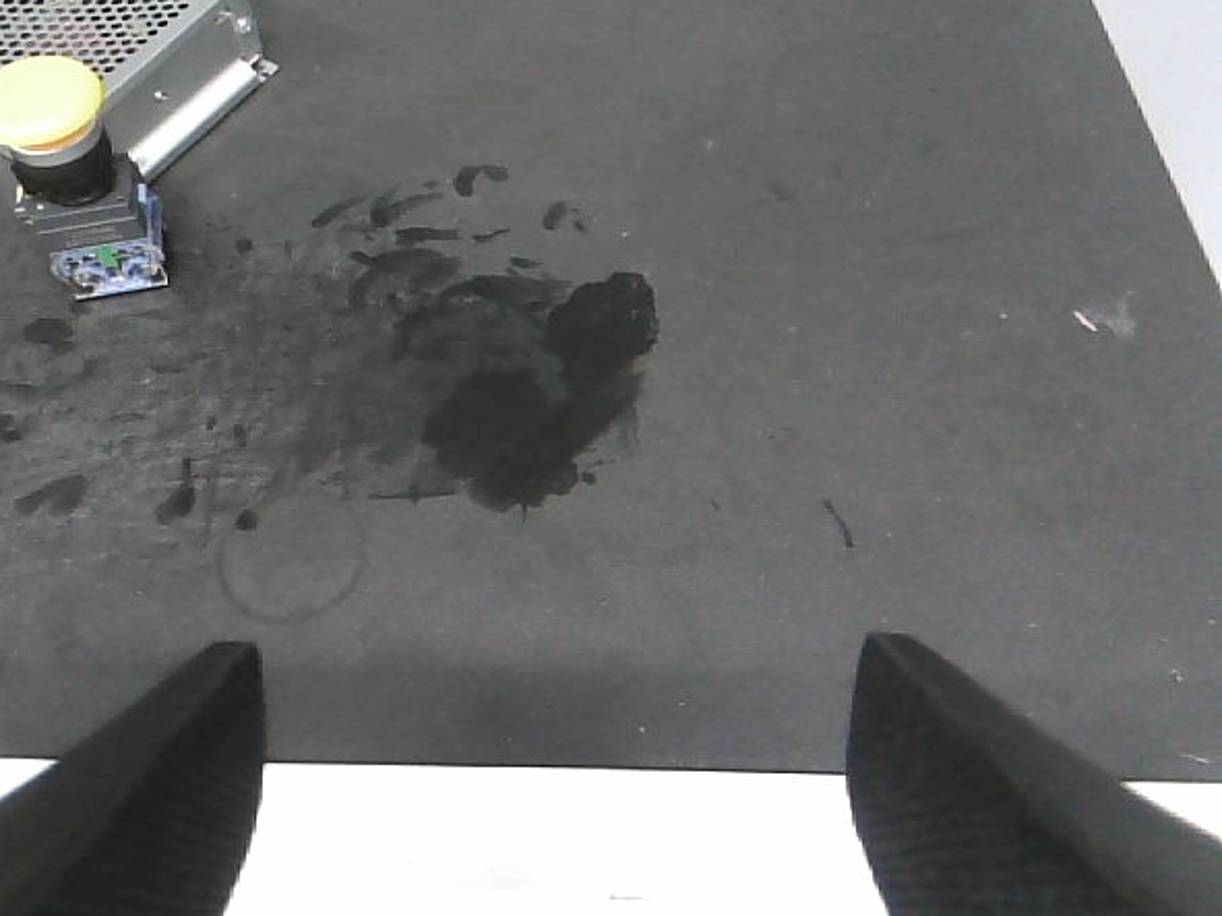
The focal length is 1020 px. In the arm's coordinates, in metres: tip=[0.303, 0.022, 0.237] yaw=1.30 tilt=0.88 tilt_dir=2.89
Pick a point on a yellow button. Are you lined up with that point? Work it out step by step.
Yellow button: at (38, 102)
Going straight down, the gripper lands at: (558, 873)
Offset right in the image: about -0.161 m
Offset up in the image: about 0.213 m
Image right, in the arm's axes = (cos(yaw), sin(yaw)) = (cos(1.30), sin(1.30)) = (0.267, 0.964)
Image up, in the arm's axes = (-sin(yaw), cos(yaw)) = (-0.964, 0.267)
Move = offset right * image right + offset up * image up = -0.161 * (0.267, 0.964) + 0.213 * (-0.964, 0.267) = (-0.248, -0.098) m
Goal = tip + move = (0.303, 0.022) + (-0.248, -0.098) = (0.055, -0.076) m
Length of the move = sqrt((-0.248)^2 + (-0.098)^2) = 0.267 m
Lined up (within 0.02 m)? 0.267 >= 0.02, so no
